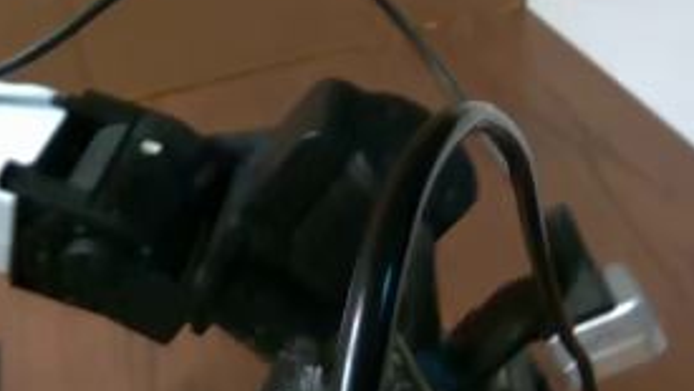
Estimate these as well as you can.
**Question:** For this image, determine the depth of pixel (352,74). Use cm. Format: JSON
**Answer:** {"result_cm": 107.8}

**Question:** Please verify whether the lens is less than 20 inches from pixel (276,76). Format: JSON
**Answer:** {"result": false}

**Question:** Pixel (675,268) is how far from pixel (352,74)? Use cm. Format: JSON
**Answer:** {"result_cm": 48.7}

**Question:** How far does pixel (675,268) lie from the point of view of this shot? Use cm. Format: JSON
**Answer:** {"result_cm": 76.3}

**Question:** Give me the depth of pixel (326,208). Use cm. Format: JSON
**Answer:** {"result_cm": 28.5}

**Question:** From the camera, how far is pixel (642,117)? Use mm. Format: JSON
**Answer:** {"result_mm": 942}

